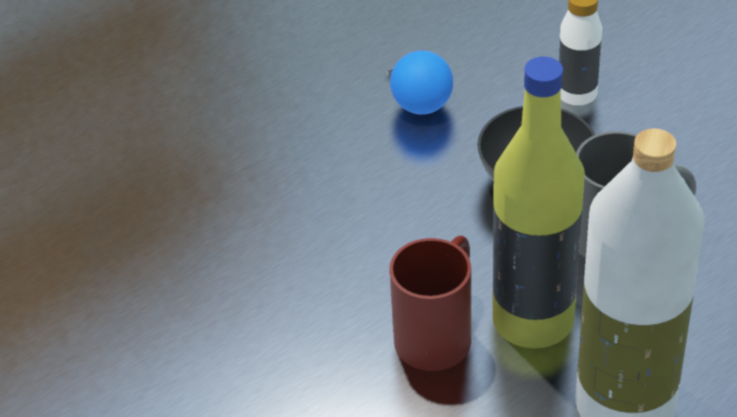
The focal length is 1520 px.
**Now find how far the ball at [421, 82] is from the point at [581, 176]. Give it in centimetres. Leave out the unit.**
34

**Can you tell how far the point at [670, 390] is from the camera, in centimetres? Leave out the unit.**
128

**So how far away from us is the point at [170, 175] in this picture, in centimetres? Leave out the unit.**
157

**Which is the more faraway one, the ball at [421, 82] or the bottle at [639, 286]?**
ball

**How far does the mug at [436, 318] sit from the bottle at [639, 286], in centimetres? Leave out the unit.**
22

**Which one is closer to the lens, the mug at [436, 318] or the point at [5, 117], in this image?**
mug at [436, 318]

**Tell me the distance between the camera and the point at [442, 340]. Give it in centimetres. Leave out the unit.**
135

